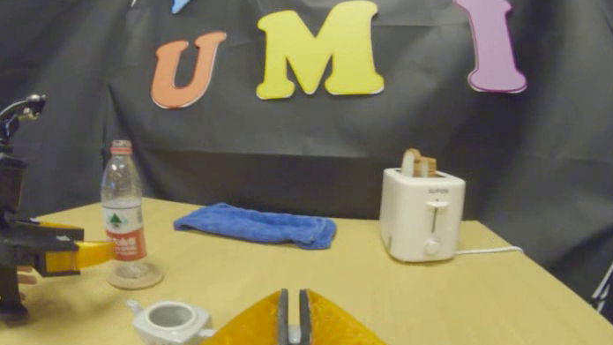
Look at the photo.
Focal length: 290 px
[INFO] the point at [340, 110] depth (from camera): 67.5 centimeters.
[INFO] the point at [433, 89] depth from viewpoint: 56.9 centimeters.
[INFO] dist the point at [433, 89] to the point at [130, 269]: 71.6 centimeters.
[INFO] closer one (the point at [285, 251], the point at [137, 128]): The point at [285, 251].
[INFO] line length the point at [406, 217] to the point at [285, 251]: 23.7 centimeters.
